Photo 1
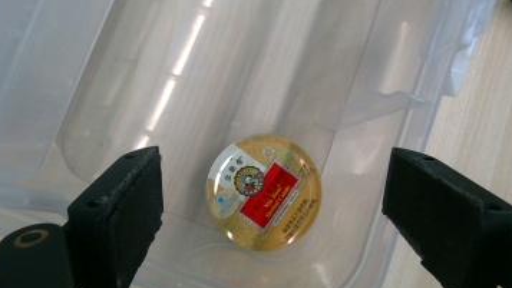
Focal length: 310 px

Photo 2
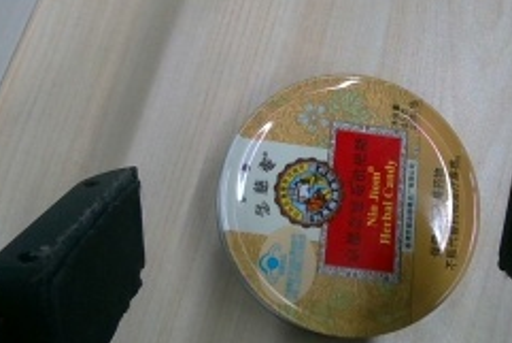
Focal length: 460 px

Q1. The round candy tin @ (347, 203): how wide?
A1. Best guess: 6.8 cm.

